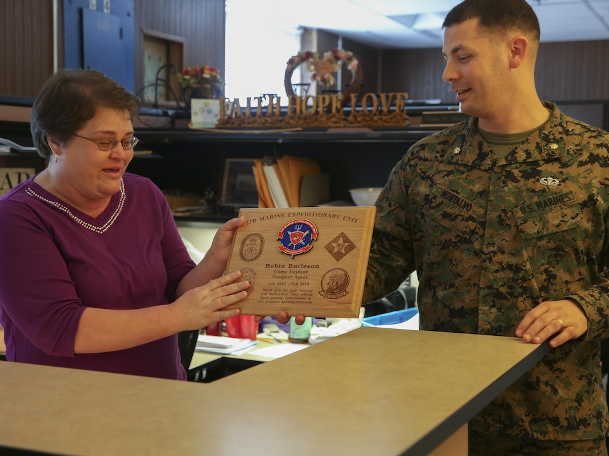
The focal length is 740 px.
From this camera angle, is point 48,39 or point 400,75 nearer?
point 48,39

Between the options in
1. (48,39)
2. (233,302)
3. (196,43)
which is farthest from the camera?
(196,43)

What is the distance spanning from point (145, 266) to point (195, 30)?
4874 millimetres

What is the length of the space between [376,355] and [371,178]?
6.47 ft

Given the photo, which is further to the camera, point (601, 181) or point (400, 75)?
point (400, 75)

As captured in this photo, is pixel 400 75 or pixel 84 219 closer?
pixel 84 219

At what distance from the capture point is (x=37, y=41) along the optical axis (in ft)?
15.6

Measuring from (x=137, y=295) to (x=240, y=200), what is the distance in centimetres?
165

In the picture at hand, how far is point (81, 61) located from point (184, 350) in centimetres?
318

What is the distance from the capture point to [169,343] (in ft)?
5.91

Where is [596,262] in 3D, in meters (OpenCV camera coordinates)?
(0.69, 0.08, 1.75)

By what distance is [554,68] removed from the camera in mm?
9814

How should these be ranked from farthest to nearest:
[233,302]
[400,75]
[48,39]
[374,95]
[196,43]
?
[400,75] > [196,43] > [48,39] > [374,95] > [233,302]

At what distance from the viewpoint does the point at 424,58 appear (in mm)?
10743

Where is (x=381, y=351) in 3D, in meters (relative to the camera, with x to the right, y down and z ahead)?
(0.15, 0.24, 1.43)

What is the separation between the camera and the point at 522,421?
1724 mm

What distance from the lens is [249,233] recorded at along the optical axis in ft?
5.78

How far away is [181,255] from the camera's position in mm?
1905

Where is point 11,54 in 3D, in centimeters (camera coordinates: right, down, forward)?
(-182, -108, 459)

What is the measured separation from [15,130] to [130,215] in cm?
149

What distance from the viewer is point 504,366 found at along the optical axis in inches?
52.8

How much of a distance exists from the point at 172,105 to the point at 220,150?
242 cm

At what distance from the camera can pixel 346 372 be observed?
128 centimetres
